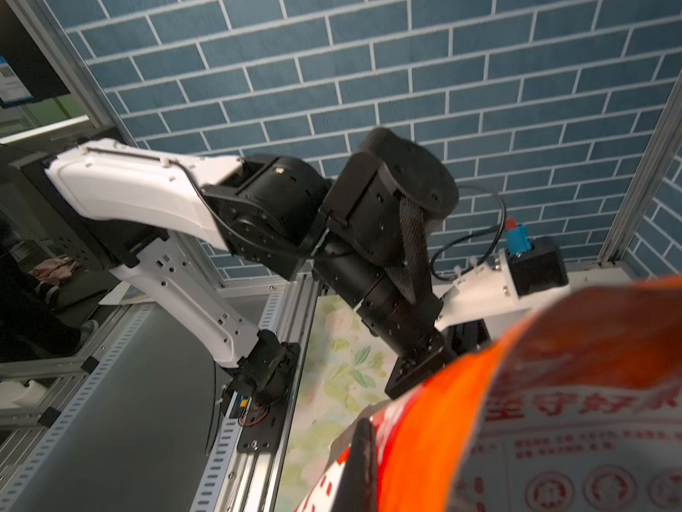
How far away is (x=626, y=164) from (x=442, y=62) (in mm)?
411

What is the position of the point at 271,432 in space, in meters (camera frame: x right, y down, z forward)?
(-0.116, 0.284, 0.499)

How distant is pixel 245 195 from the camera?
0.665ft

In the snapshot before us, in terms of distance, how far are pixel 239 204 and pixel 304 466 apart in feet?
1.405

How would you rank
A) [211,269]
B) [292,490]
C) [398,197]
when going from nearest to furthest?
[398,197]
[292,490]
[211,269]

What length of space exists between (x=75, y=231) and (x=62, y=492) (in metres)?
0.506

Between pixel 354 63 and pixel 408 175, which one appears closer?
pixel 408 175

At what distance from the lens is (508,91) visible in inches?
18.19

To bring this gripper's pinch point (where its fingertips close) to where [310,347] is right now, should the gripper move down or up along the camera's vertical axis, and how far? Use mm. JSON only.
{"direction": "down", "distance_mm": 127}

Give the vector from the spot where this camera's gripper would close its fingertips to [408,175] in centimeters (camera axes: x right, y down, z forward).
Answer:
(2.9, -9.6, 6.9)

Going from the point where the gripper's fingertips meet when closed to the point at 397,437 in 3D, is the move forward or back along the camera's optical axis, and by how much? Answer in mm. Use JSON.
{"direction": "back", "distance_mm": 20}

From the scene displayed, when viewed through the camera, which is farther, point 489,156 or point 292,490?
point 489,156

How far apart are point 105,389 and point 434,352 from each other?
0.759m

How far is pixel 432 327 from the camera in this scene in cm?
20.6

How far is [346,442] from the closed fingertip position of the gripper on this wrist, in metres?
0.296

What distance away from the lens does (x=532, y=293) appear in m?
0.178

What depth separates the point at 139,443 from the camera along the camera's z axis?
551 millimetres

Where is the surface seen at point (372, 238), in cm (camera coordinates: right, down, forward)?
(2.2, -1.0, 18.6)

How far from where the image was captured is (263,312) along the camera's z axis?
0.710m

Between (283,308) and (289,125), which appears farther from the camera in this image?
(283,308)

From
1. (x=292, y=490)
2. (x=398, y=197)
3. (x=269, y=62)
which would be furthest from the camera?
(x=269, y=62)

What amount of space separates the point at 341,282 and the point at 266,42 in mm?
424

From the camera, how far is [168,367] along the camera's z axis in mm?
658

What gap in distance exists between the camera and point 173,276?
0.374 m

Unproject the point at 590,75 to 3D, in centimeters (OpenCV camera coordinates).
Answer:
(40.3, -27.1, 43.3)

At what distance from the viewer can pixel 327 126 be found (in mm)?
533

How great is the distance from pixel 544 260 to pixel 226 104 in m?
0.548
